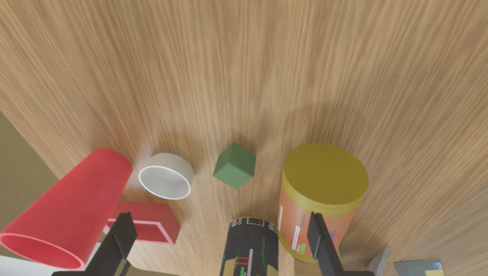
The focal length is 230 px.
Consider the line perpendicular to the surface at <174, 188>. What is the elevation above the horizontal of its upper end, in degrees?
10

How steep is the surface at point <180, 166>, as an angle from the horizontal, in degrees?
83

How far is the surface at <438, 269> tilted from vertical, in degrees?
90

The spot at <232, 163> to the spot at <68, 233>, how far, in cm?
13

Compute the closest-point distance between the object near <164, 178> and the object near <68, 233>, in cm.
2

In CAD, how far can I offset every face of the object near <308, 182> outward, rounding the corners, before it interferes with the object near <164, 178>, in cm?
9

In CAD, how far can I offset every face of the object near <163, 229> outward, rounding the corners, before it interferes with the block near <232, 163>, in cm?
12

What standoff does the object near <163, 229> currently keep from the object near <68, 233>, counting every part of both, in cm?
5

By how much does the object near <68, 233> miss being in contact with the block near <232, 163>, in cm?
10

